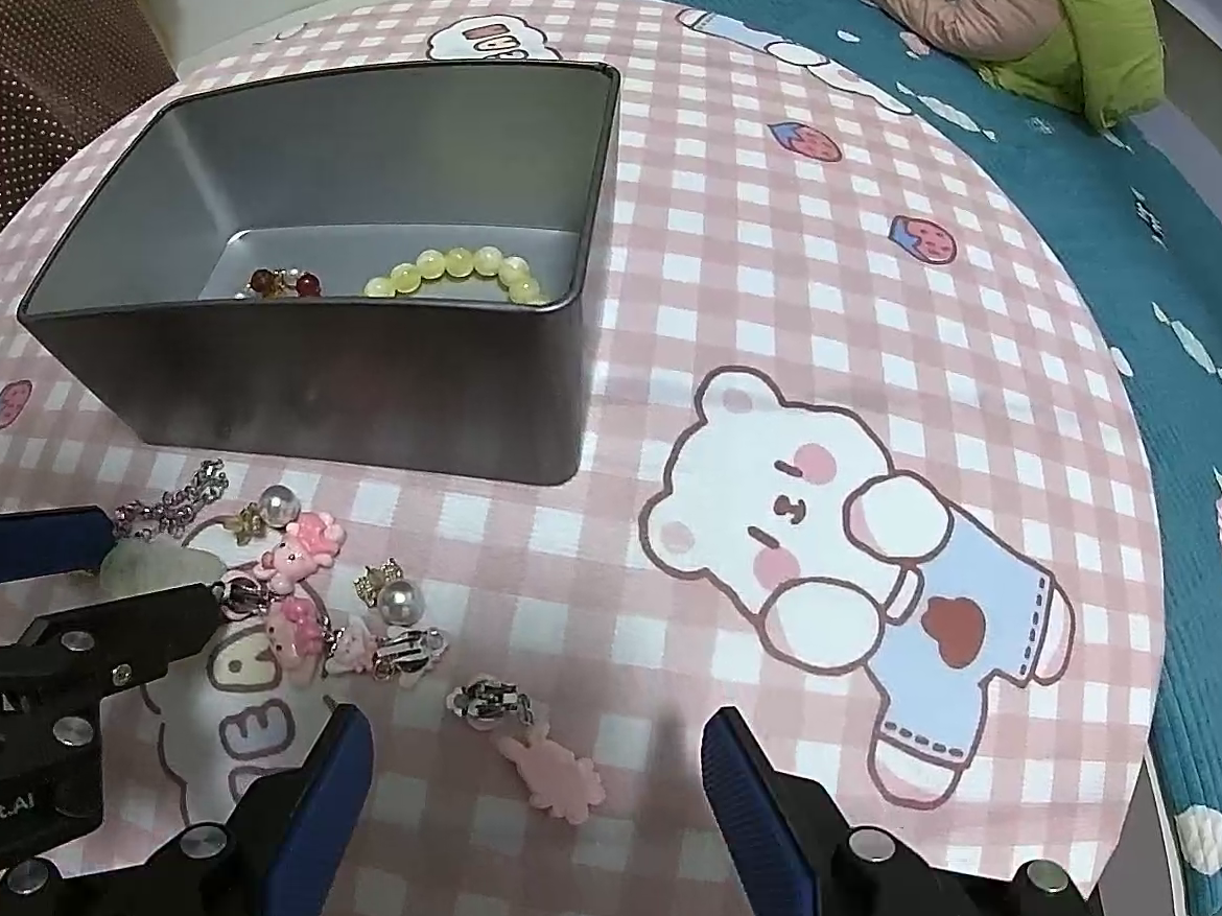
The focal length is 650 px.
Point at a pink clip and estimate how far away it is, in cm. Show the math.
Position in the image: (312, 541)
Opposite edges: (273, 589), (332, 517)
Size in pixels = √((332 − 273)² + (589 − 517)²) = 93 px
True size ≈ 2.4 cm
Depth = focal length × true size ÷ size in pixels = 650 × 2.4 ÷ 93 = 16.8 cm
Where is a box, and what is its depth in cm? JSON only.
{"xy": [347, 173], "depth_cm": 17.8}
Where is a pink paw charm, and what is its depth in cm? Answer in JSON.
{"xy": [562, 781], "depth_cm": 14.1}
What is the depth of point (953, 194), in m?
0.20
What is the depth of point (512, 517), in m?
0.16
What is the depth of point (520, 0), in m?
0.27
